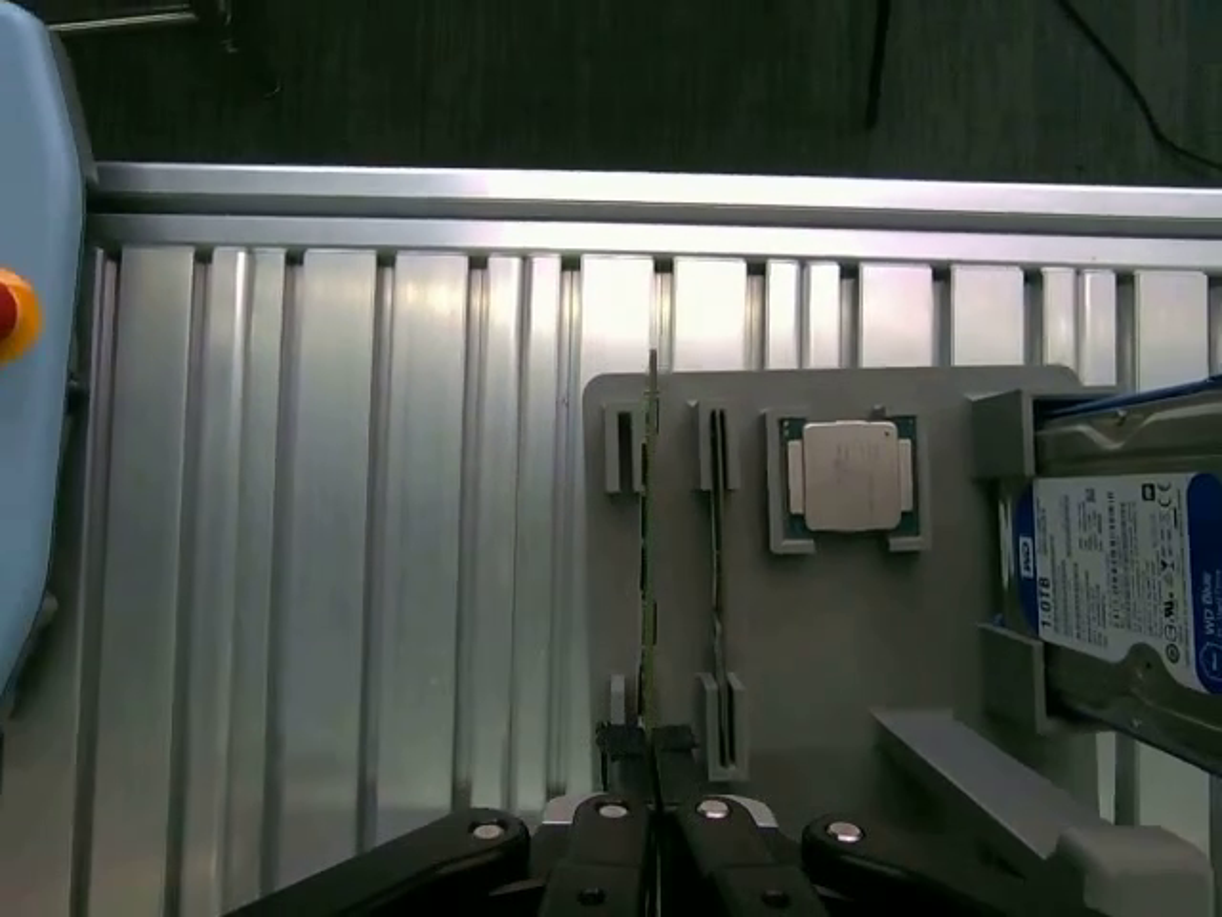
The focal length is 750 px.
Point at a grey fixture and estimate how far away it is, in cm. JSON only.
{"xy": [841, 650], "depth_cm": 30.7}
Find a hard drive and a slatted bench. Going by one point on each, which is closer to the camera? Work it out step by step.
Hard drive: pixel (1129, 575), depth ≈ 22.8 cm
Slatted bench: pixel (346, 575), depth ≈ 31.3 cm
Comparison: 22.8 < 31.3
Closer to the camera: hard drive
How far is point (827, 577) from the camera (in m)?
0.308
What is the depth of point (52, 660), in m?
0.312
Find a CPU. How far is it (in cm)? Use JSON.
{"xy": [848, 480], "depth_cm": 29.7}
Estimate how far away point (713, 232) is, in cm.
32.3
